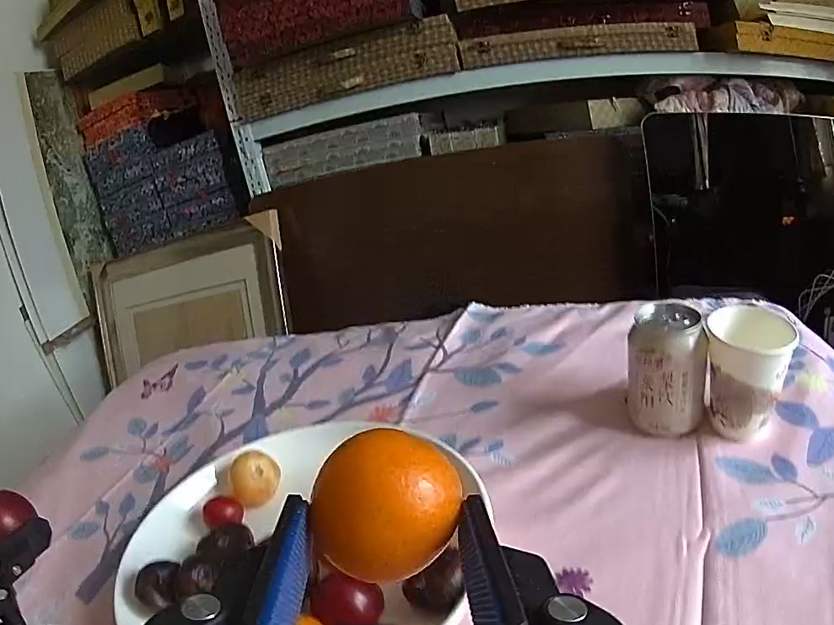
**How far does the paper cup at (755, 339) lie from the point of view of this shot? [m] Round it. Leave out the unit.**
0.31

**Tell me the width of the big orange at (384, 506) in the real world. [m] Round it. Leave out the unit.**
0.03

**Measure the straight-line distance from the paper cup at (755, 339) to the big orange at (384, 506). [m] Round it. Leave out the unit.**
0.34

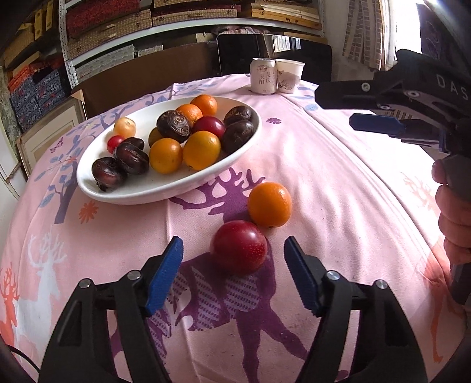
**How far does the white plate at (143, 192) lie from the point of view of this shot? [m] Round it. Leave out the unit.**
0.13

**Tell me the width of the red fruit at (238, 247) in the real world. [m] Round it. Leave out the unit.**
0.04

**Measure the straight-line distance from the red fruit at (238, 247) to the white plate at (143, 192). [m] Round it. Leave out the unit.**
0.08

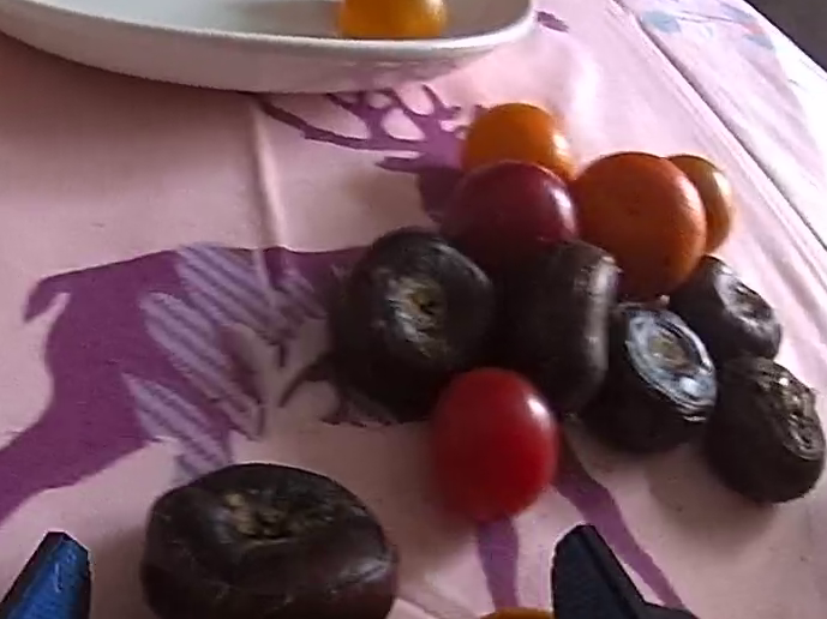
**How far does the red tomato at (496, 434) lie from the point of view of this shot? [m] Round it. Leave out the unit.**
0.14

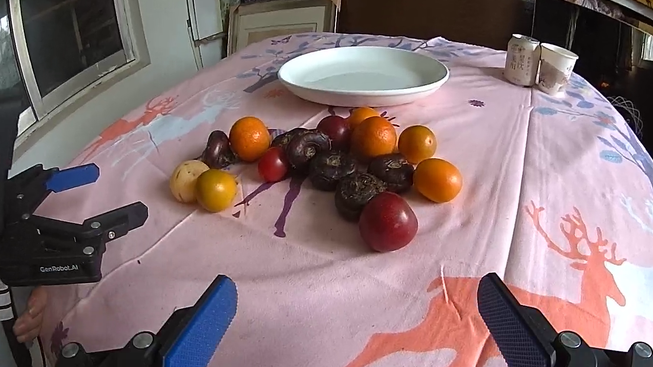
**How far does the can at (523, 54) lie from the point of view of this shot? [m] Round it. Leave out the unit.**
0.43

